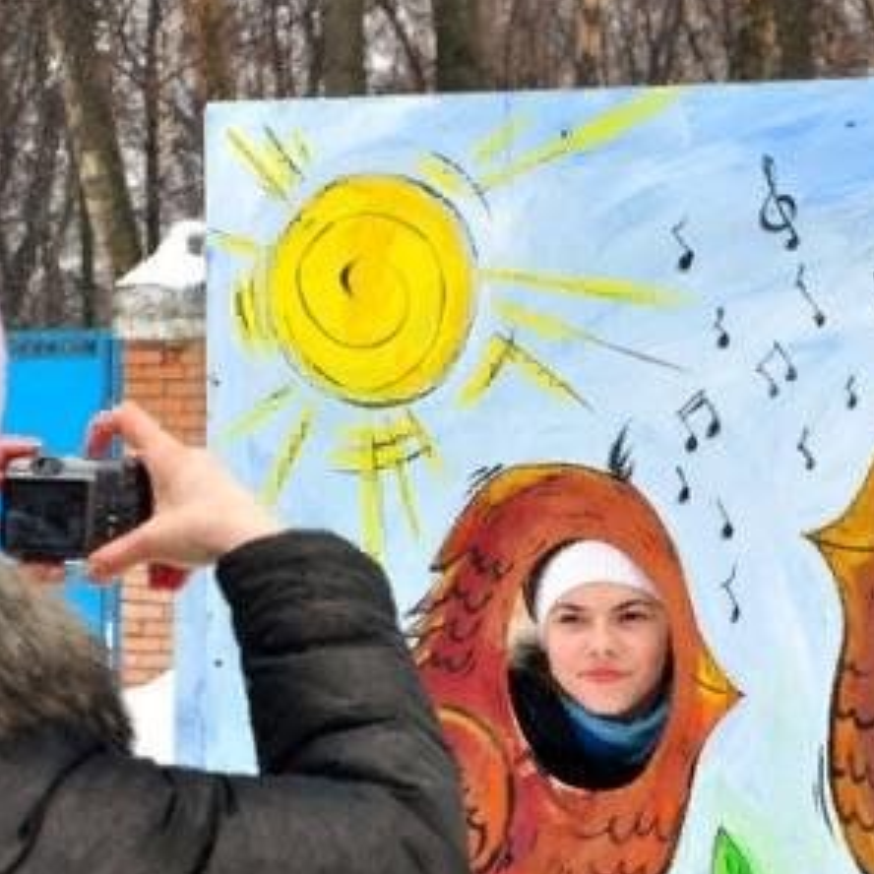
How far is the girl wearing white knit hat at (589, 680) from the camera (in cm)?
246.1
